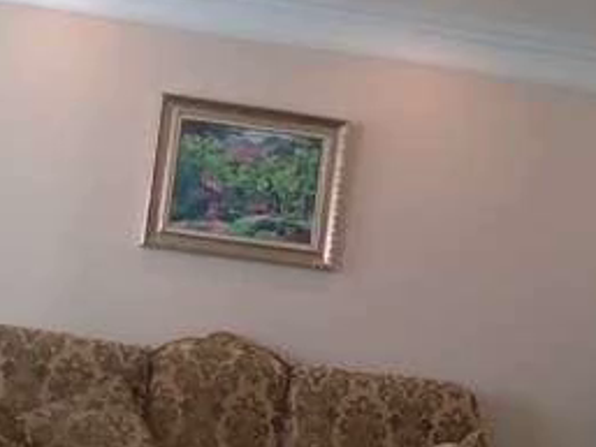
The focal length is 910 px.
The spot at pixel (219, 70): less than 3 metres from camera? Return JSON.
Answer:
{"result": false}
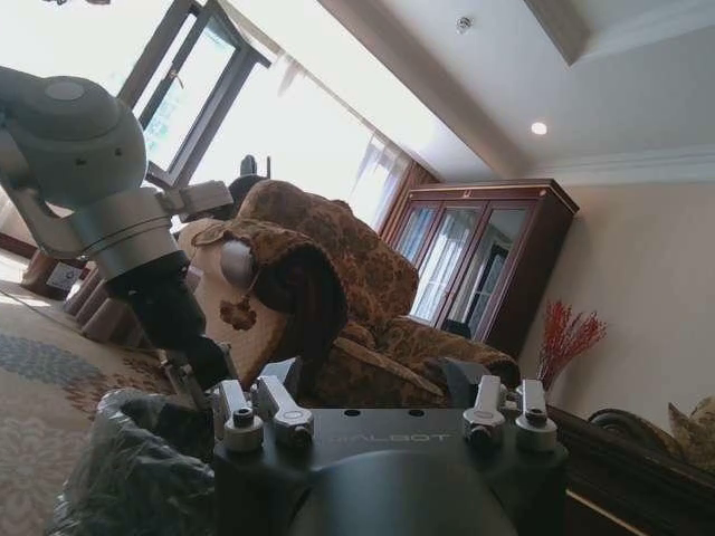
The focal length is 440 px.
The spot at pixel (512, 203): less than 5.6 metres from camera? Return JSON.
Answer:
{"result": true}
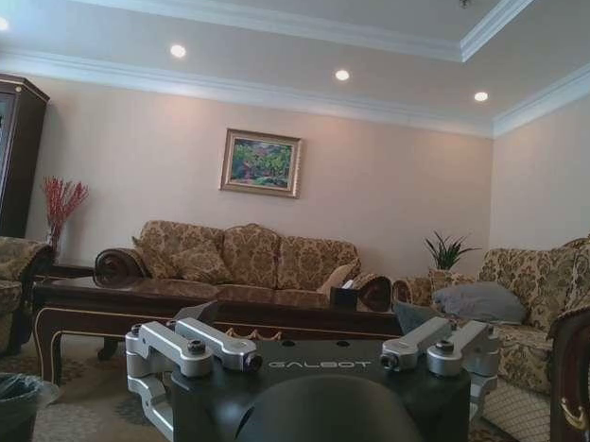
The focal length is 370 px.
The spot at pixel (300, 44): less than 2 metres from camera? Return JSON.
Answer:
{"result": false}
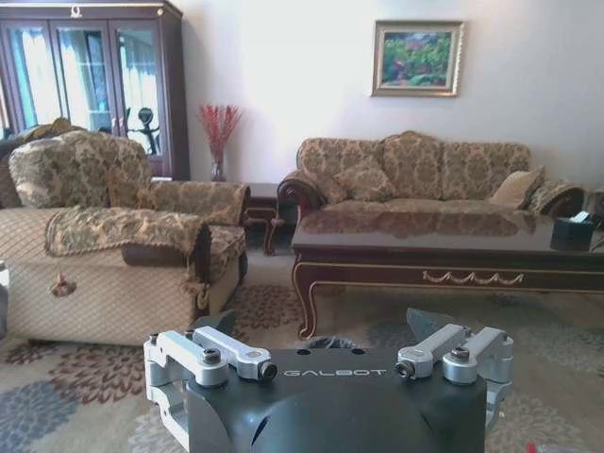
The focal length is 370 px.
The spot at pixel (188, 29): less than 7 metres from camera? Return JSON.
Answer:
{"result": true}
